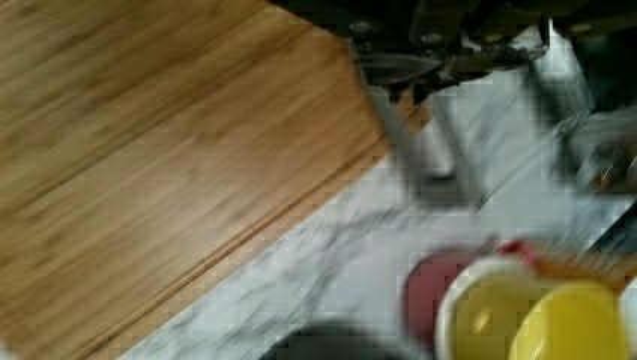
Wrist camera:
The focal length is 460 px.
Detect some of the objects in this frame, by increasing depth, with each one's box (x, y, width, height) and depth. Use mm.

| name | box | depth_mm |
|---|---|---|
| yellow bowl | [451, 274, 108, 86] | 339 |
| yellow bowl | [508, 280, 121, 80] | 355 |
| wooden cutting board | [0, 0, 388, 360] | 381 |
| yellow bowl | [434, 256, 99, 104] | 387 |

